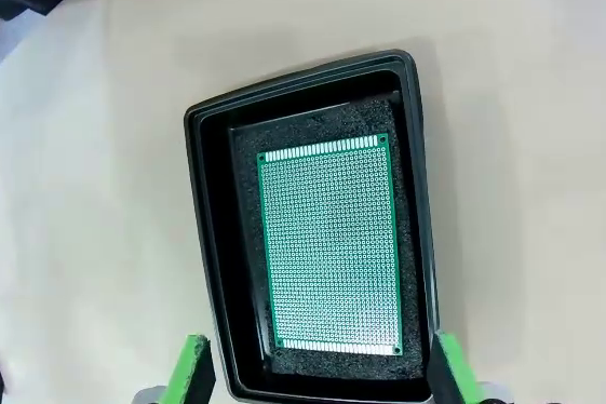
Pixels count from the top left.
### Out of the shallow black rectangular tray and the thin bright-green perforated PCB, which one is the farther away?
The thin bright-green perforated PCB

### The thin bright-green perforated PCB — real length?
12.5 cm

